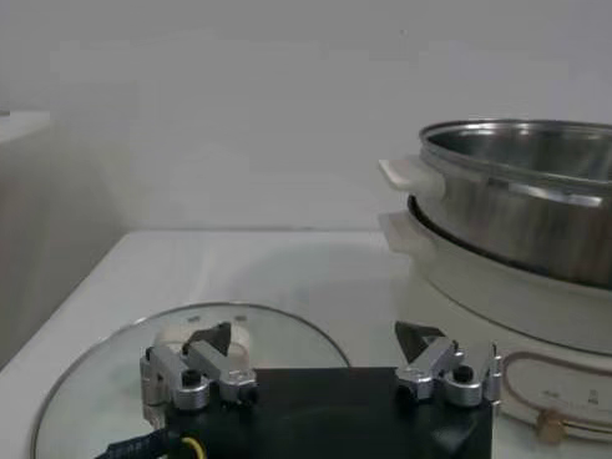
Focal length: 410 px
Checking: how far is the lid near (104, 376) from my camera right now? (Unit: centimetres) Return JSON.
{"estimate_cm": 39.7}

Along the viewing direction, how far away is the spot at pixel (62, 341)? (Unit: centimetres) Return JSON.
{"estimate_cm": 44.8}

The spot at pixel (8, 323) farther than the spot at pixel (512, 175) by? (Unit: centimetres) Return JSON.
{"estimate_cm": 48.7}

